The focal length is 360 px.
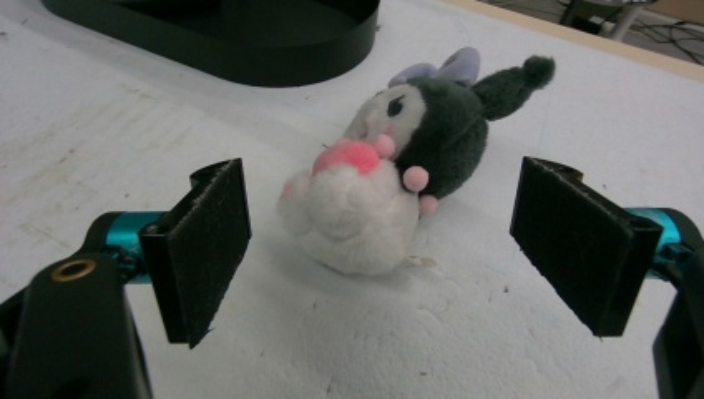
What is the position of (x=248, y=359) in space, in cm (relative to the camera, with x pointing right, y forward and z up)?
(-4.0, 13.9, -6.2)

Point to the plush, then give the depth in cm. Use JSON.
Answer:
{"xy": [391, 182], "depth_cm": 14.2}

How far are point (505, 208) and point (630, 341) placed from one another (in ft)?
0.26

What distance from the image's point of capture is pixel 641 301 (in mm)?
166

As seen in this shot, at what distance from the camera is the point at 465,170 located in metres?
0.16

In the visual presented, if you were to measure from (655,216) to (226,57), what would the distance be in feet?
0.75

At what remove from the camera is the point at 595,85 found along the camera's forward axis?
0.27 metres

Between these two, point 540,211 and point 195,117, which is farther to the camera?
point 195,117

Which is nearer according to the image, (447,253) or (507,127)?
(447,253)

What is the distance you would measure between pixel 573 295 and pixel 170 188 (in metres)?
0.18

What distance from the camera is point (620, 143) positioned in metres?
0.23

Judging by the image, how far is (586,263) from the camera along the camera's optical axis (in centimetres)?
8.1

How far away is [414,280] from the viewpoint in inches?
6.47

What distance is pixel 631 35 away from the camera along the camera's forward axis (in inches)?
65.78

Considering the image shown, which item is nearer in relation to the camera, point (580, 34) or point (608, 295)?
point (608, 295)

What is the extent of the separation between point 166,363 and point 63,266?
3.51 inches

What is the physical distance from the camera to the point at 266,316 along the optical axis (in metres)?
0.15

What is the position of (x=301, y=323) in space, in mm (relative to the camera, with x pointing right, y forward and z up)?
(-21, 149, -51)
